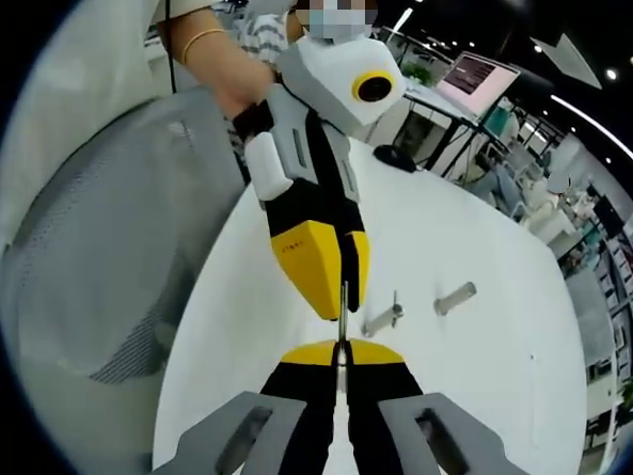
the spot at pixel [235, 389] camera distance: 6 inches
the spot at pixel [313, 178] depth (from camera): 4 inches
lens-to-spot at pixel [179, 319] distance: 10 inches
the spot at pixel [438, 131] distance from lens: 70 inches
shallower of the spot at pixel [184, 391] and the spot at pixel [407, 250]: The spot at pixel [184, 391]
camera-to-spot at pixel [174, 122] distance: 7 inches
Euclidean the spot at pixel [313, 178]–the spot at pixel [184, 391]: 8 inches
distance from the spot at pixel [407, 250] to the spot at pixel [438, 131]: 82 inches
